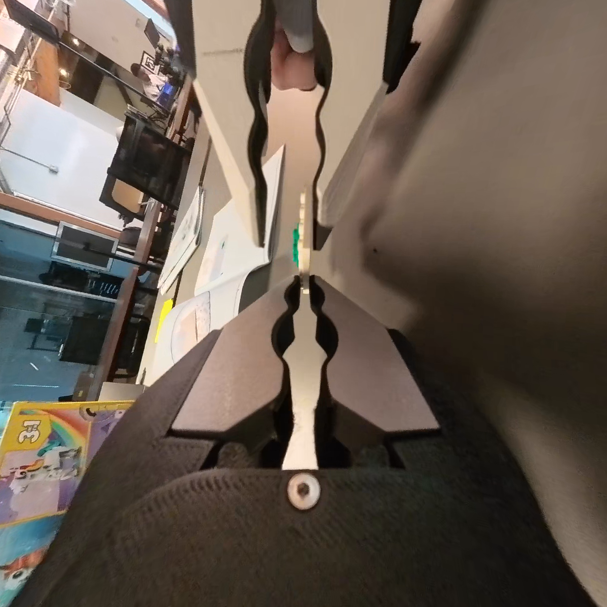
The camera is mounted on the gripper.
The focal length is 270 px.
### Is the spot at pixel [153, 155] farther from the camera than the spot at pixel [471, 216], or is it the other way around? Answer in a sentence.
Looking at the spot at pixel [153, 155] and the spot at pixel [471, 216], the one further back is the spot at pixel [153, 155].

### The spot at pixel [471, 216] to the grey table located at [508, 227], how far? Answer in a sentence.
The distance from the spot at pixel [471, 216] to the grey table located at [508, 227] is 1.6 cm.

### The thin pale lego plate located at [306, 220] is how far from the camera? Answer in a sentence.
Looking through the camera, the thin pale lego plate located at [306, 220] is about 11.3 cm away.

